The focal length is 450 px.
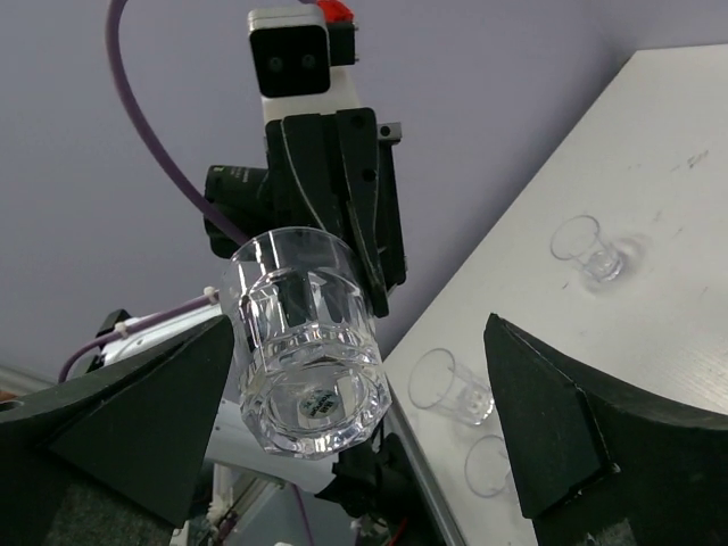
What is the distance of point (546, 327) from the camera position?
1.946 ft

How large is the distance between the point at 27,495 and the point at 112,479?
0.064ft

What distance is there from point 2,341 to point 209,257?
0.357 m

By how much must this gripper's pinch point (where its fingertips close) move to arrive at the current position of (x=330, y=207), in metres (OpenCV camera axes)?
(-0.015, -0.048, 0.064)

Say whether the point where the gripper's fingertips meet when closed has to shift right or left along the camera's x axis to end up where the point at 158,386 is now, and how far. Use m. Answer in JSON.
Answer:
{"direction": "left", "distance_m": 0.042}

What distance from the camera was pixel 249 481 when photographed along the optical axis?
1.026 meters

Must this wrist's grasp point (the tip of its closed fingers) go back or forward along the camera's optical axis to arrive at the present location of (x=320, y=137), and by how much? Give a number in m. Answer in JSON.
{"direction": "forward", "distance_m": 0.084}

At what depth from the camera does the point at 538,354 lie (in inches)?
4.16

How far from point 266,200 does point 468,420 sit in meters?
0.444

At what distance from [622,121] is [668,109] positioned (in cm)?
6.8

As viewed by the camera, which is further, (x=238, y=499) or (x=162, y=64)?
(x=238, y=499)

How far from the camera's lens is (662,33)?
667 mm

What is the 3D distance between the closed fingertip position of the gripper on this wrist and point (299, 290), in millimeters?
25

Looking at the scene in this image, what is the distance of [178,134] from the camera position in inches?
26.33

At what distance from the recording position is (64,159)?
645 millimetres

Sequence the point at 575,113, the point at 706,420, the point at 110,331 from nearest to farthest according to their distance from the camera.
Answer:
the point at 706,420, the point at 110,331, the point at 575,113

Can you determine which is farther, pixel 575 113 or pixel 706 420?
pixel 575 113

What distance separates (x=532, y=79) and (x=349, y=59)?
0.618 meters

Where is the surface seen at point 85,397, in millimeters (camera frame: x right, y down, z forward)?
(-52, 23, 80)

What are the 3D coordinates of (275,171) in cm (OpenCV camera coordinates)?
(-5.3, -5.4, 24.2)

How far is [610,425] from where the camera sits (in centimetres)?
6.9

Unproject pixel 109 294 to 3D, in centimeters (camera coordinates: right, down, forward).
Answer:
(-43.3, 3.9, 73.0)

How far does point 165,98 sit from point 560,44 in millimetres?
642

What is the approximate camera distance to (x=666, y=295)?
487mm

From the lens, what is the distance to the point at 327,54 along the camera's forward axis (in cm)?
24.5

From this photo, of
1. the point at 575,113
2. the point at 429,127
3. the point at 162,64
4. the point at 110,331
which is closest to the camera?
the point at 110,331
